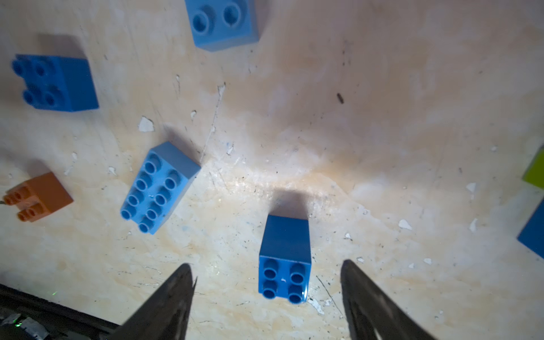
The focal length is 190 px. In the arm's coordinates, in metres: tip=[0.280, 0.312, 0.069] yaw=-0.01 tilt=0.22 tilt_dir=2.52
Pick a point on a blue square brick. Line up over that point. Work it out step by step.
Blue square brick: pixel (284, 259)
Spot straight below the gripper: (280, 209)
Offset right in the picture ≈ 0.007 m
Offset up in the picture ≈ -0.009 m
Picture right, in the arm's axes = (cos(yaw), sin(yaw)) = (cos(-0.01), sin(-0.01)) = (1.000, -0.010)
Picture up, in the arm's axes = (-sin(yaw), cos(yaw)) = (0.010, 1.000)
Move = offset right × picture right + offset up × picture up = 0.007 × (1.000, -0.010) + (-0.009) × (0.010, 1.000) = (0.007, -0.009) m
Goal = tip + move = (0.280, 0.312) + (0.007, -0.009) = (0.287, 0.303) m
Length of the move = √(0.007² + (-0.009)²) = 0.011 m
Lined up before the move (within 0.02 m)? 0.011 < 0.02, so yes
